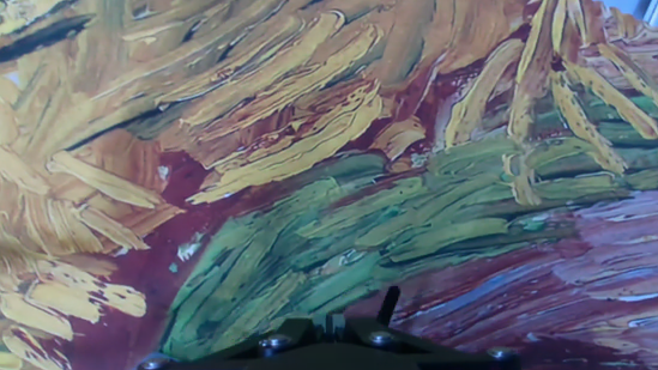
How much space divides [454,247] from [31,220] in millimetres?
205

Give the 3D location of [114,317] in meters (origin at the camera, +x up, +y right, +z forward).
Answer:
(-0.065, -0.104, 0.268)

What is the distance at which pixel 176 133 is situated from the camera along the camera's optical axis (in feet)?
0.873

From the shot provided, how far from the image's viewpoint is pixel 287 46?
26.2 centimetres

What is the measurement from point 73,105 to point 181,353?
0.132m

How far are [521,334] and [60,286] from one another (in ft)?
0.740

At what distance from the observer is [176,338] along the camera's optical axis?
0.268 m

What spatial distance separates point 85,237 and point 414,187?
0.529ft

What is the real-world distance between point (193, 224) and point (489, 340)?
0.154 m

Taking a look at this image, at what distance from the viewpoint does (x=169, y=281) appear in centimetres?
26.6

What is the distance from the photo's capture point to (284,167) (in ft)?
0.862

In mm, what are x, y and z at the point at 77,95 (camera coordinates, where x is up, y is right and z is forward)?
(44, -122, 266)

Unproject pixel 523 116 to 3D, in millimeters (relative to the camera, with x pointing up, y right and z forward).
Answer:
(33, 94, 259)

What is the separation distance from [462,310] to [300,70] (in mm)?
140

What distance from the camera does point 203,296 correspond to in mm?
266

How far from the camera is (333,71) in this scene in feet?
0.861

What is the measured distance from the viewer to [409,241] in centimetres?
26.4

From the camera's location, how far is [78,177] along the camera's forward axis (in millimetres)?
266
